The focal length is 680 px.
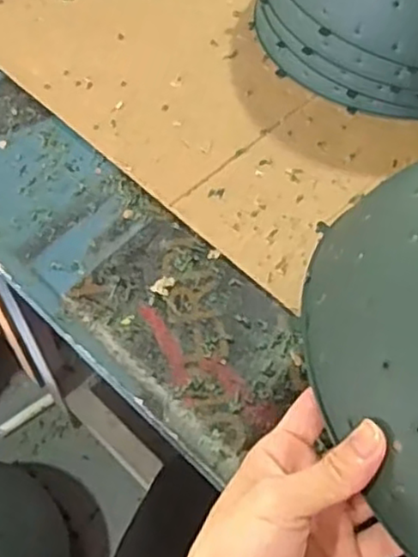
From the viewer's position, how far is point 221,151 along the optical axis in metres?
0.616

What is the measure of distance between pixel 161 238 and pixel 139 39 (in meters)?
0.261

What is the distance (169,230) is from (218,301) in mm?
80

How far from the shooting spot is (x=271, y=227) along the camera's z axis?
1.877 ft

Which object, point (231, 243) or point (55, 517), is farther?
point (55, 517)

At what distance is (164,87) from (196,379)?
0.308 m

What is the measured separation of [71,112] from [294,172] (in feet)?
0.744

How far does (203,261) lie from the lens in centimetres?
56.0

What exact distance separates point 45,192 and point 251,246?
193 mm

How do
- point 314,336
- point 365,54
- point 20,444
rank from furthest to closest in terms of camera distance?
point 20,444 > point 365,54 > point 314,336

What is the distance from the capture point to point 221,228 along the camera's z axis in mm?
574

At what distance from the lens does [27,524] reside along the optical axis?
950 millimetres

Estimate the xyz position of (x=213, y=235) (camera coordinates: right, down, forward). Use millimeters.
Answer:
(3, -37, 572)

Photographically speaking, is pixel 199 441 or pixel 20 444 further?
pixel 20 444

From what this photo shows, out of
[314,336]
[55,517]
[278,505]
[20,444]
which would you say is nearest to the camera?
[278,505]

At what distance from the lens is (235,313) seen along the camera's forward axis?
1.755 ft

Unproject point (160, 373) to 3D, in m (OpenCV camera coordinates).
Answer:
(-0.035, 0.068, 0.509)

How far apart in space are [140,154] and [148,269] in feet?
0.406

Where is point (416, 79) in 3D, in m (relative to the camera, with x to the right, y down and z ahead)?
(0.185, -0.177, 0.594)

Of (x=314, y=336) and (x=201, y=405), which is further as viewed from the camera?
(x=201, y=405)

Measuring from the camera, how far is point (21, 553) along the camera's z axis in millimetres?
932

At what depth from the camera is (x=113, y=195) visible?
0.599m

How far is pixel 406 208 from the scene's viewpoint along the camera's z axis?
37.0 centimetres
